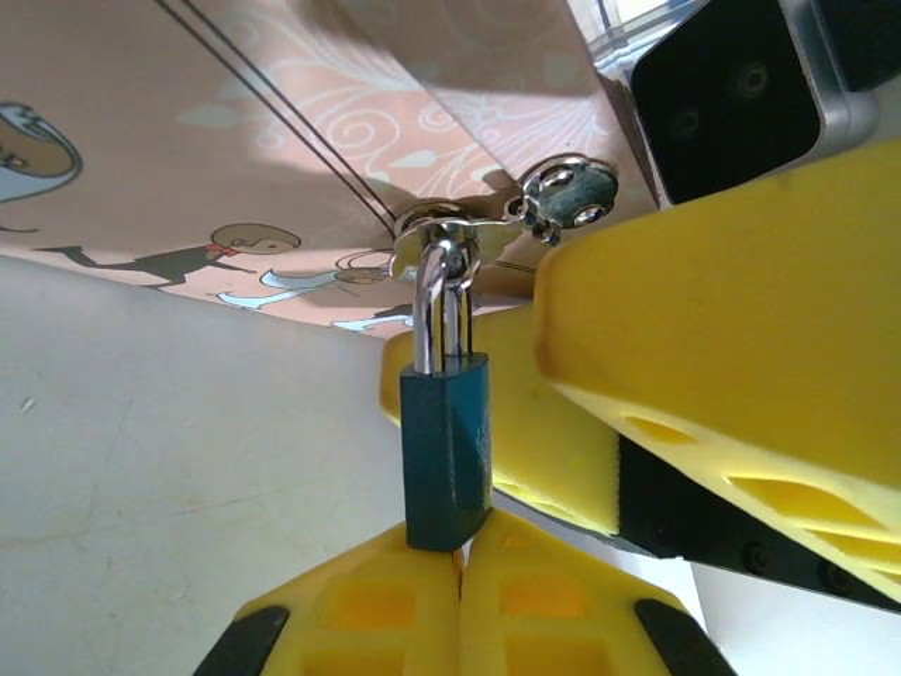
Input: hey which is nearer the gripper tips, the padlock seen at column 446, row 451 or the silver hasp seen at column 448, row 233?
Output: padlock
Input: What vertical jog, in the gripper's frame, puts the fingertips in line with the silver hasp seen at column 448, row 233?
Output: 0.051 m up
